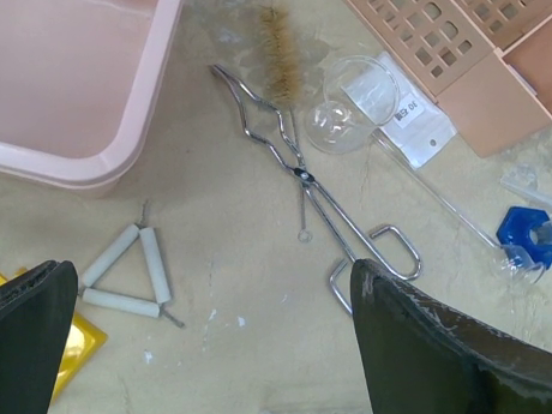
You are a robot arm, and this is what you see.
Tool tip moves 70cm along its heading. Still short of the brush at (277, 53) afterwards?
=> no
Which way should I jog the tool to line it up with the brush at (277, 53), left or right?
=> right
